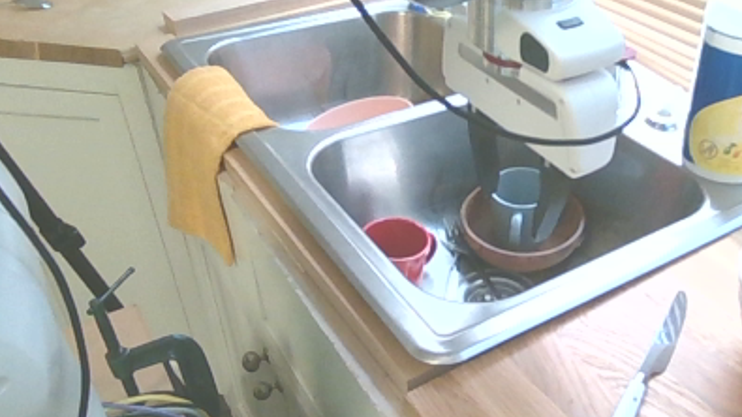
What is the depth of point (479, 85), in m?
0.642
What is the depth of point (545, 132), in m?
0.578
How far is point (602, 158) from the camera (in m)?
0.561
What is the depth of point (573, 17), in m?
0.540
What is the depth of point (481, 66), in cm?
62.9
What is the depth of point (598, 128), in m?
0.544
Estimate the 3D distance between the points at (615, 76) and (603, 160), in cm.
6.3
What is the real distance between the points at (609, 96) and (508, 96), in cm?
9.8
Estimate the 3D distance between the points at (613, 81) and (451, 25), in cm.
17.4
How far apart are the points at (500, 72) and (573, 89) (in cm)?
10.0
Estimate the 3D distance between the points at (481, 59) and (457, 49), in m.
0.036
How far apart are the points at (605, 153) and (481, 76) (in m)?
0.138
